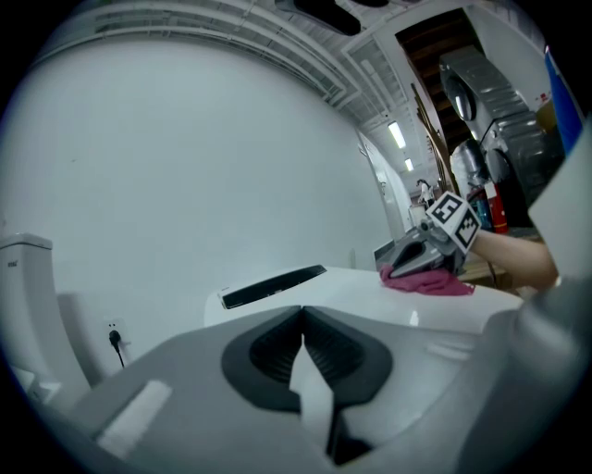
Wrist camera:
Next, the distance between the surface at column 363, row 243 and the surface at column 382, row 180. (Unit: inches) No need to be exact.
Approx. 69 in

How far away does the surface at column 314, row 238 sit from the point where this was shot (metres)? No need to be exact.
Approx. 0.80 m

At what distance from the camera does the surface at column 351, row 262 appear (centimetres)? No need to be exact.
Approx. 100 cm

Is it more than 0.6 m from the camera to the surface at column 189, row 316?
No

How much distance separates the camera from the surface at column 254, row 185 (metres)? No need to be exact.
Approx. 0.62 m

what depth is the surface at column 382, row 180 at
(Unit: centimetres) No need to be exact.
Approx. 221 cm

